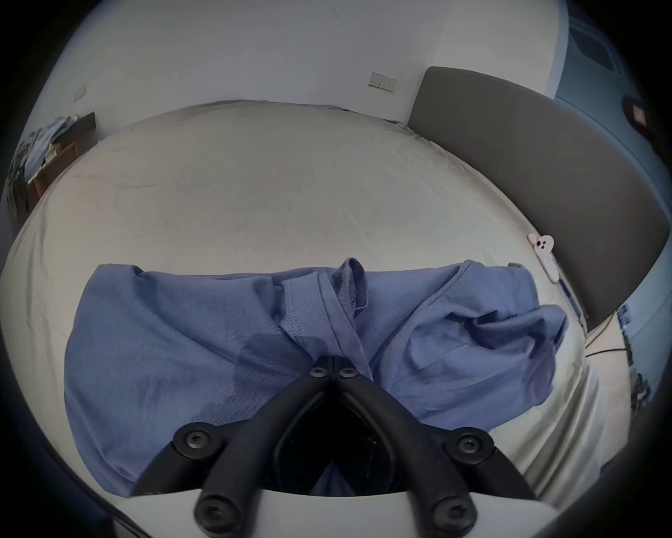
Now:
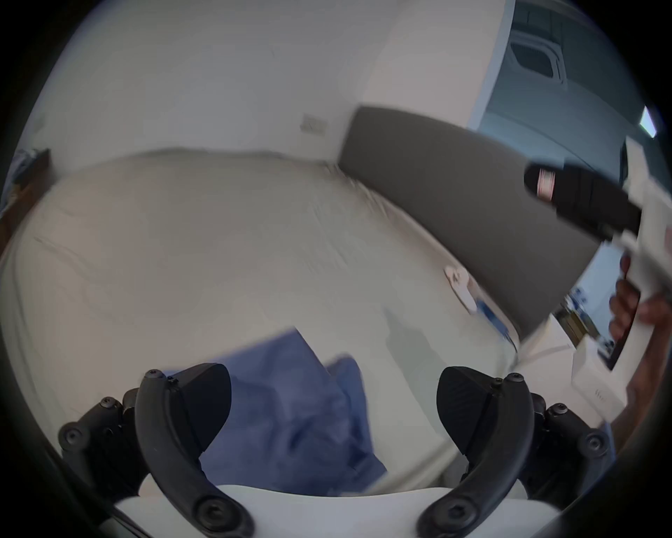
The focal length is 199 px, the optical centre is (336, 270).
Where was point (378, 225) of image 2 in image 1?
[460, 178]
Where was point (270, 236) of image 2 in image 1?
[353, 160]
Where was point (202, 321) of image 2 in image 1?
[268, 219]
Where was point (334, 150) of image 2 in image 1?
[404, 110]
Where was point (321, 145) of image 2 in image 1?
[390, 103]
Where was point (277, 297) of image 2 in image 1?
[369, 210]
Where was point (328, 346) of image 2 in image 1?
hidden
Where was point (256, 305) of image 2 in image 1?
[343, 212]
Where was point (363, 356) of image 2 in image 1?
hidden
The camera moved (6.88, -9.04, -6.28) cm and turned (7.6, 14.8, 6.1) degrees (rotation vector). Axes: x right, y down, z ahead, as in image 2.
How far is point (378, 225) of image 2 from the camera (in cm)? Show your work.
In image 1: (460, 178)
Lens distortion: too large to triangulate
Estimated depth ≈ 71.2 cm
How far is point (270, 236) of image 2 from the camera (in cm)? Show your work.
In image 1: (353, 160)
Lens distortion: too large to triangulate
Estimated depth ≈ 44.2 cm
